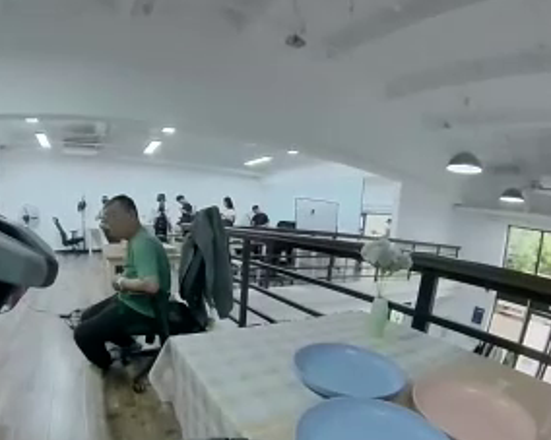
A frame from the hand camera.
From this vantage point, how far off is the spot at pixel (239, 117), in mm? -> 3755 millimeters
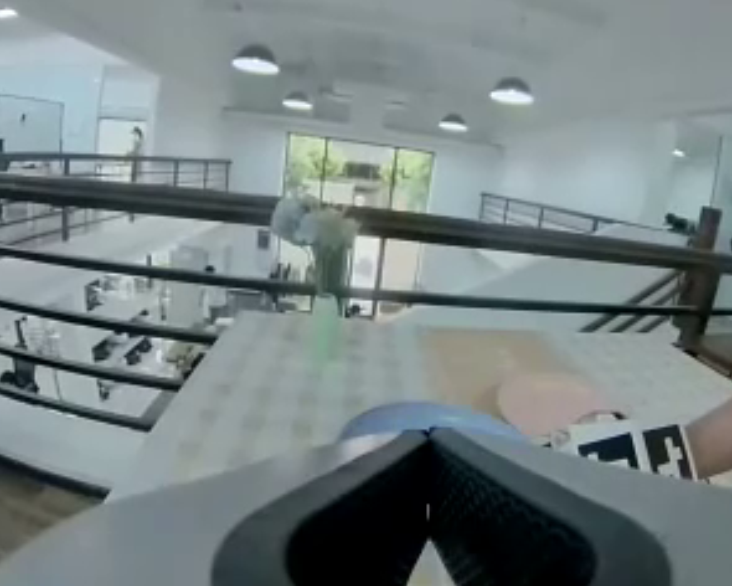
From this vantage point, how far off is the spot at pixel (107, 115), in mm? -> 4509 millimeters
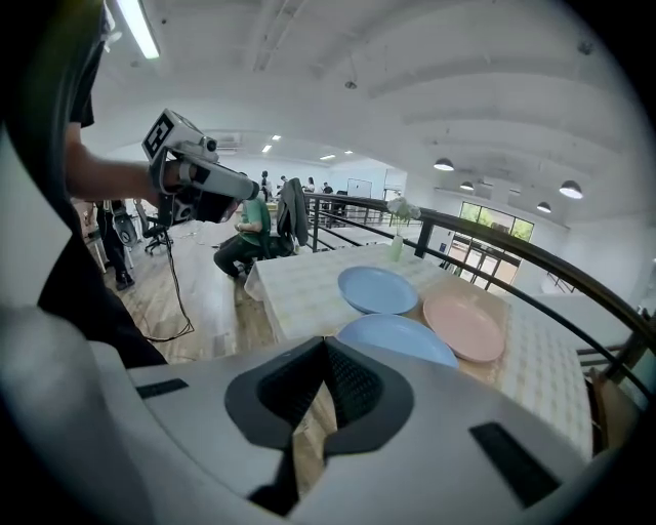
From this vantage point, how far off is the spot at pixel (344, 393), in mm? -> 81 millimeters
